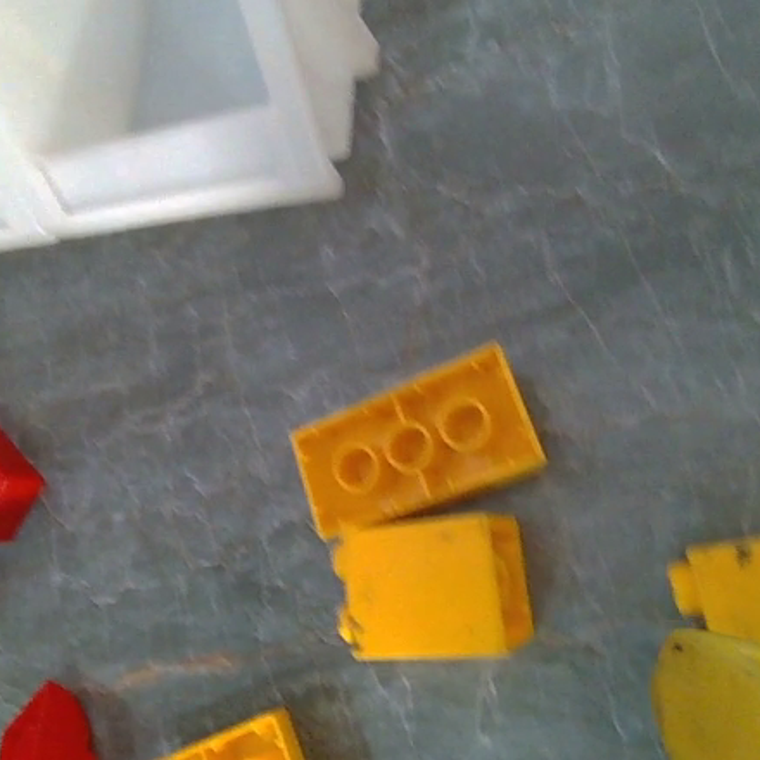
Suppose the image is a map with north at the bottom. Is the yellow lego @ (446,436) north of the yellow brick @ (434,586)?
no
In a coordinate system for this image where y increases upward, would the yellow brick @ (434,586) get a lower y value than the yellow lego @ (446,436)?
yes
